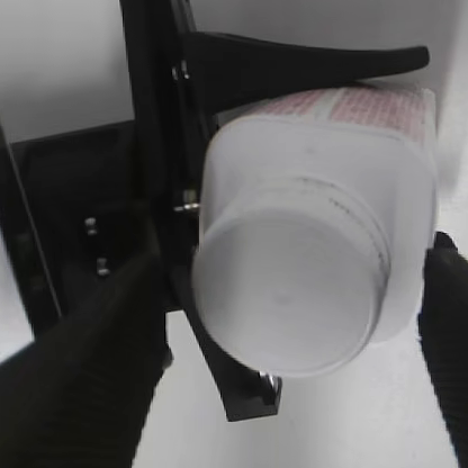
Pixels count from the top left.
[request] What vertical offset, in the gripper frame, lies between the cap at (x=291, y=288) and the gripper's approach axis? Give it in cm. Round it.
[reply] Up 1 centimetre.
